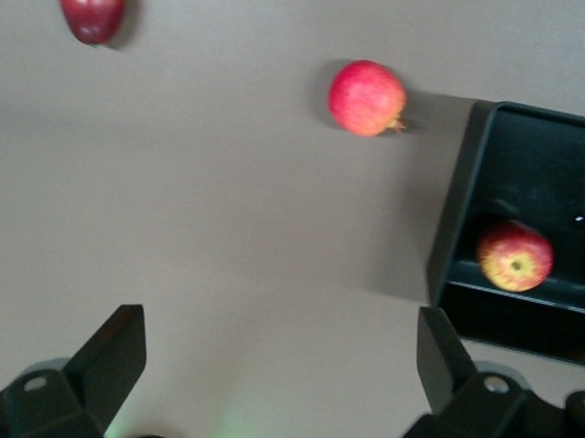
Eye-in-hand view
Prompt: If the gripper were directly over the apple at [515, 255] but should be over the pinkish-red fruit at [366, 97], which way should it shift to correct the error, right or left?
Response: left

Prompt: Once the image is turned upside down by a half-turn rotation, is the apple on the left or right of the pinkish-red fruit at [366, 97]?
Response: left

